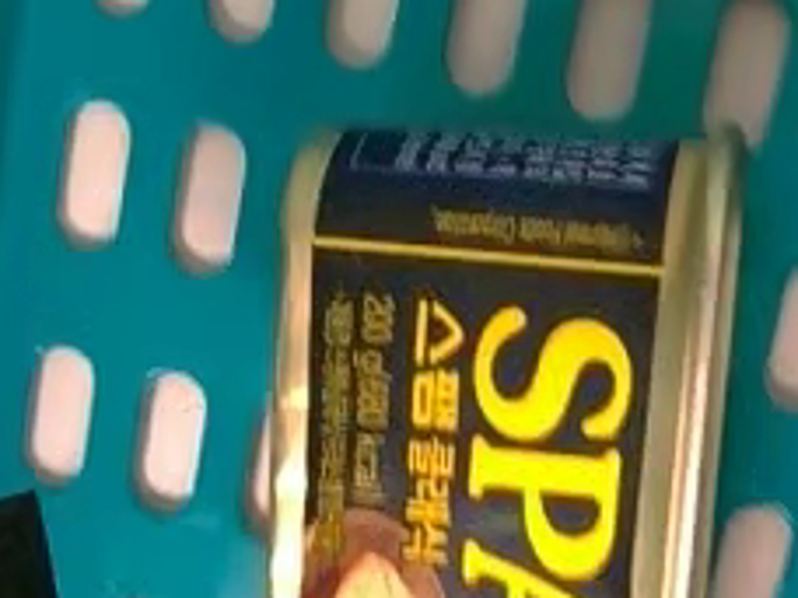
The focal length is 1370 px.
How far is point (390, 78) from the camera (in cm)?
20.2
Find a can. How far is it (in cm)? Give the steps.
Location: (491, 519)
Edges: (274, 497), (706, 533)
Size in the image = sqrt((706 - 274)^2 + (533 - 497)^2) = 433 px
Actual size: about 5.1 cm
Distance = focal length * actual size / size in the image = 1370 * 5.1 / 433 = 16.1 cm
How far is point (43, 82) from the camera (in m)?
0.20
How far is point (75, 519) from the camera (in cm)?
21.7
